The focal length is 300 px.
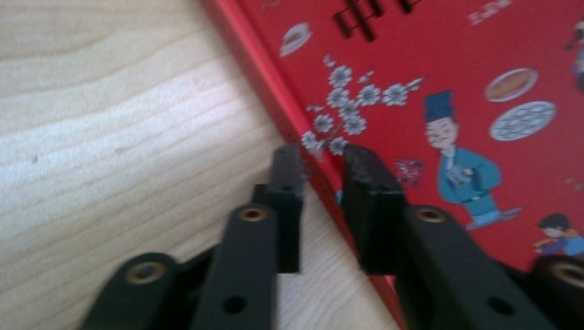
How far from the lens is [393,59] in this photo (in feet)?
0.288

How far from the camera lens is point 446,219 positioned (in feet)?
0.225

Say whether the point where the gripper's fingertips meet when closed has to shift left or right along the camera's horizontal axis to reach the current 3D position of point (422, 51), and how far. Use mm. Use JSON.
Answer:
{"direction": "right", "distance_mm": 27}

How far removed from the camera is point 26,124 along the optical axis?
3.05 inches

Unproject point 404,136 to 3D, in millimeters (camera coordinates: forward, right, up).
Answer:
(93, 35, 9)

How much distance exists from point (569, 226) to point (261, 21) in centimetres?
10.9

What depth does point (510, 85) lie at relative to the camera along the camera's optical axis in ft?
0.260

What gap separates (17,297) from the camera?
70mm

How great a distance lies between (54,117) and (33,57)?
0.058 ft

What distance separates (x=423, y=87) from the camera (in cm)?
8.8

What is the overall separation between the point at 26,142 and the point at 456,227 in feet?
0.352

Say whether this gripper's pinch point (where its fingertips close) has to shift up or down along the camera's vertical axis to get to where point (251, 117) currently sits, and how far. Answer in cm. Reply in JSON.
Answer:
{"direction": "up", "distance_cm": 2.0}

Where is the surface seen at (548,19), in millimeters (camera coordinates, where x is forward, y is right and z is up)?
(75, 65, 37)

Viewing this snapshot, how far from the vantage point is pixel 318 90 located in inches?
3.75

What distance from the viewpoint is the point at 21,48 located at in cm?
8.0

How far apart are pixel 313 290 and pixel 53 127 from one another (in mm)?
98

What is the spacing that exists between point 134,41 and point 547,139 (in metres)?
0.126

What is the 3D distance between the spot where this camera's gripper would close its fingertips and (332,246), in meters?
0.033

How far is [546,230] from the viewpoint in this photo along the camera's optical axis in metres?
0.086

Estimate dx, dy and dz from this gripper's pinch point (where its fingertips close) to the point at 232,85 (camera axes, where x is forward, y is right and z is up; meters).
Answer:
(0.001, -0.032, 0.032)

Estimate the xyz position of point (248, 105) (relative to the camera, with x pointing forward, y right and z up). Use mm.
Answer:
(114, -17, 23)

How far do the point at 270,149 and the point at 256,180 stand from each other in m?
0.013
